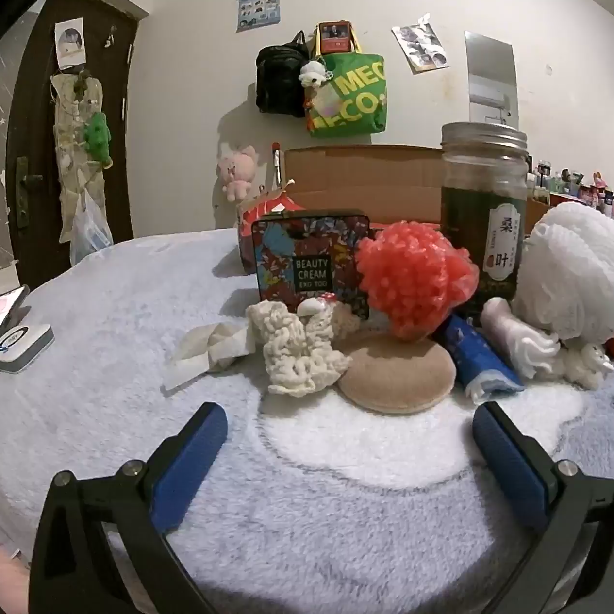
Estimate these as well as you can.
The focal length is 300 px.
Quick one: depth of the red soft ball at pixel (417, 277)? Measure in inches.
Around 4.5in

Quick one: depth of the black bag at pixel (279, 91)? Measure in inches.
Around 35.2in

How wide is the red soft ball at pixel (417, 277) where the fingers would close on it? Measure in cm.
Around 4.4cm

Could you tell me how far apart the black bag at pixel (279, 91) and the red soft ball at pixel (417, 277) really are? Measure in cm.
Around 121.4cm

